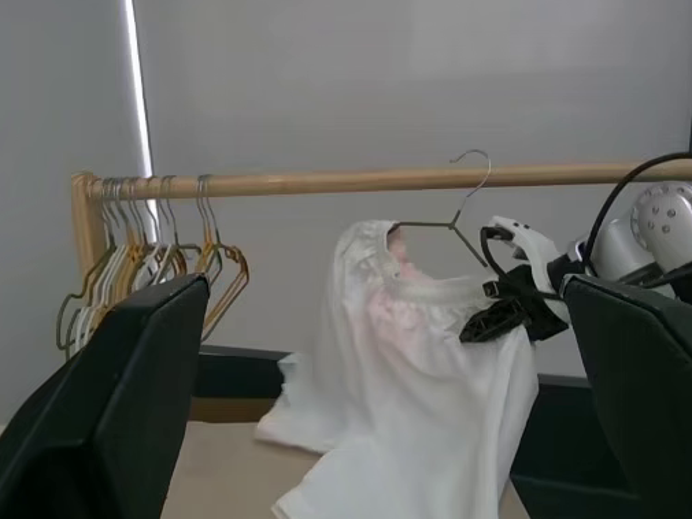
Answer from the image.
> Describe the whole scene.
A wooden rail runs across the view in front of a plain grey wall, with a bunch of wire hangers at its left end. A white garment with a pinkish patch near its neckline hangs from another hanger, and a white and black robotic gripper is beside it on the right. Two dark gripper fingers frame the bottom corners of the view, with a beige surface below.
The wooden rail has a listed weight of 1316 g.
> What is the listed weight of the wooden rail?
1316 g
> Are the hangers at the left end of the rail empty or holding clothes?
They are empty.
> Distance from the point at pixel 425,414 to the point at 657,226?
roughly 30.4 centimeters
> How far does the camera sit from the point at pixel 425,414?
roughly 58.2 centimeters
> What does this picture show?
A white garment hangs from a wire hanger on a wooden rail, with a robotic gripper at its right side and more hangers bunched at the left.
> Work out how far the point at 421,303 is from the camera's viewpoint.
roughly 59.0 centimeters
